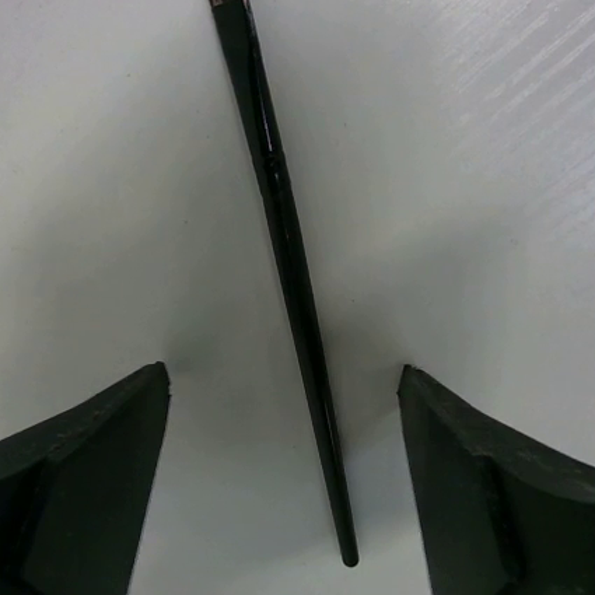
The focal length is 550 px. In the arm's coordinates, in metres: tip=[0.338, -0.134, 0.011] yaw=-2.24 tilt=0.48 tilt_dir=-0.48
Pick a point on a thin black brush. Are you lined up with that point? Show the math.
Thin black brush: pixel (248, 59)
Going straight down, the gripper lands at: (284, 370)
Offset right in the picture: about -0.005 m
Offset up in the picture: about 0.079 m
Picture right, in the arm's axes = (cos(yaw), sin(yaw)) = (cos(-2.24), sin(-2.24)) = (-0.620, -0.784)
Picture up, in the arm's axes = (-sin(yaw), cos(yaw)) = (0.784, -0.620)
Move = offset right * picture right + offset up * picture up = -0.005 * (-0.620, -0.784) + 0.079 * (0.784, -0.620) = (0.065, -0.045) m
Target = tip + move = (0.338, -0.134) + (0.065, -0.045) = (0.403, -0.179) m
Length of the move = sqrt(0.065^2 + (-0.045)^2) = 0.079 m
Lined up (within 0.02 m)? 0.079 >= 0.02, so no
